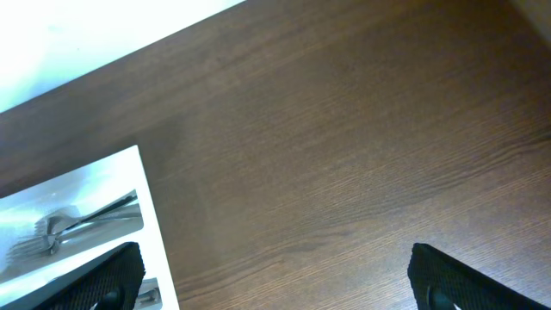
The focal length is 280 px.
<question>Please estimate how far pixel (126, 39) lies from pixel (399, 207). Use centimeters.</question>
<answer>The distance is about 50.1 cm.</answer>
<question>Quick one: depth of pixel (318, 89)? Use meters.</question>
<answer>It's 0.431 m away.</answer>
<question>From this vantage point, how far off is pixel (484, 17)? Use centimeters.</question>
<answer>Roughly 42.4 cm.</answer>
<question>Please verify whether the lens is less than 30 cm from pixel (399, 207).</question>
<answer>no</answer>
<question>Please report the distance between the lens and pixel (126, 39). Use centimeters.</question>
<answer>46.4 cm or so.</answer>
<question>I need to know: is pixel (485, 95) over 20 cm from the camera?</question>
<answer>yes</answer>
